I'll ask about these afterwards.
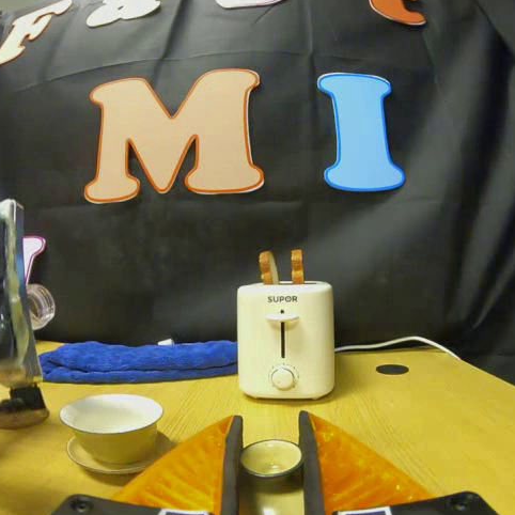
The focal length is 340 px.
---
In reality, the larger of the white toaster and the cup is the white toaster.
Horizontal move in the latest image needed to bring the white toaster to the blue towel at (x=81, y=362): left.
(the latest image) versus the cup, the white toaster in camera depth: farther
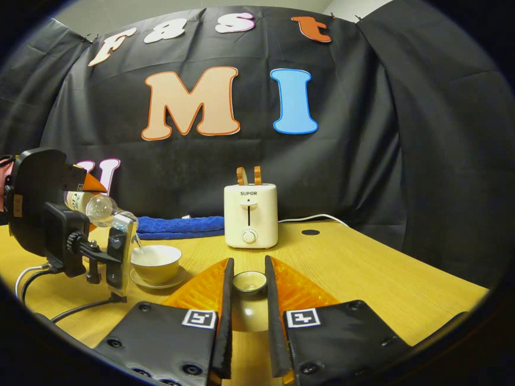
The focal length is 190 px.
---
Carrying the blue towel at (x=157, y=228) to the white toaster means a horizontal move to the right in the frame.
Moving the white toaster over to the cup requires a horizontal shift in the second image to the left.
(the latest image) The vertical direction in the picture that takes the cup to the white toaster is up.
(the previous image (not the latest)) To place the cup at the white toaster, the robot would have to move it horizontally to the right in the image.
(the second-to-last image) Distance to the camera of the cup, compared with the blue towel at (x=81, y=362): closer.
